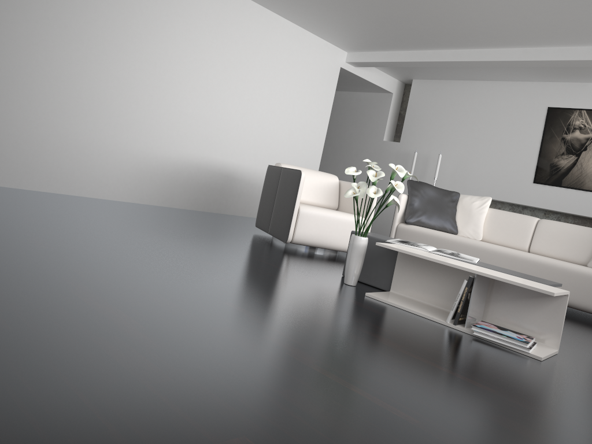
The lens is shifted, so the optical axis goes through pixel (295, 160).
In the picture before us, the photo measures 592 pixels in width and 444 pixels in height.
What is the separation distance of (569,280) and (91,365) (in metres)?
3.72

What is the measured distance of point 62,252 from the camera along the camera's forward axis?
2.42 meters

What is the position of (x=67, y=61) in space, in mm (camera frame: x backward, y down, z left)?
(-4518, -882, 2030)

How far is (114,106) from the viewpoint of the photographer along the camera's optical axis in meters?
4.88

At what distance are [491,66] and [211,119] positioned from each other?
10.9ft

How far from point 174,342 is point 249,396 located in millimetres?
371

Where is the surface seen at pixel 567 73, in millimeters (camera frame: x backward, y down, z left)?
(-6089, -1050, -3247)

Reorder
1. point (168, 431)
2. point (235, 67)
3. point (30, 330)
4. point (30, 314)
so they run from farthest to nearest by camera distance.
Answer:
1. point (235, 67)
2. point (30, 314)
3. point (30, 330)
4. point (168, 431)

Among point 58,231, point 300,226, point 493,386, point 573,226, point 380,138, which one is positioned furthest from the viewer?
point 380,138

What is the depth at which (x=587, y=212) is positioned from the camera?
605cm

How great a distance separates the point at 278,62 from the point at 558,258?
3.76 m

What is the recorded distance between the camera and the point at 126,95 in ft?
16.3

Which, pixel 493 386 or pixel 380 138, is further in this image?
pixel 380 138

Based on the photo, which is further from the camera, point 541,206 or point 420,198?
point 541,206

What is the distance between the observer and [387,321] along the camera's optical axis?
8.00 feet

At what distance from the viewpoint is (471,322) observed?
263 cm

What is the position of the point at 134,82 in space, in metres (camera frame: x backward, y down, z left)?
(-5.00, -0.77, 1.58)

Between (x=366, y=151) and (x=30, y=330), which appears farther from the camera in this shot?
(x=366, y=151)

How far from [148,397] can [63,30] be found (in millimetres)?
4052

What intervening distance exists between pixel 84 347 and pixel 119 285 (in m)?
0.70

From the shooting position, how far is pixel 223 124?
5.84 metres

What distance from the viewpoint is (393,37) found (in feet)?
20.2

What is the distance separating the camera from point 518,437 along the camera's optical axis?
1.42 m
